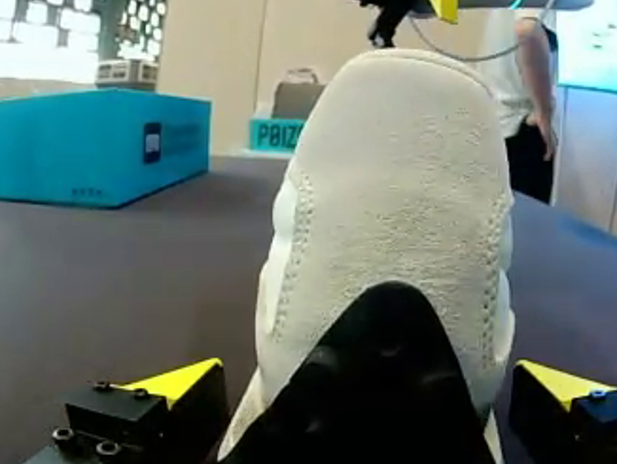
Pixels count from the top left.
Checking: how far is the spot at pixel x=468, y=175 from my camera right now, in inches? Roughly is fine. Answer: 3
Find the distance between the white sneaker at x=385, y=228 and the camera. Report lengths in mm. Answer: 76
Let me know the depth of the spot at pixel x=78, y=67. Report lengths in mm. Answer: 5578
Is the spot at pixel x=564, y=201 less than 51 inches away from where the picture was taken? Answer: No
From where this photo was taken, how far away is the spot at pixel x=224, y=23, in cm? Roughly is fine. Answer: 242
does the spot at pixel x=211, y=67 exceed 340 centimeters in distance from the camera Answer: No
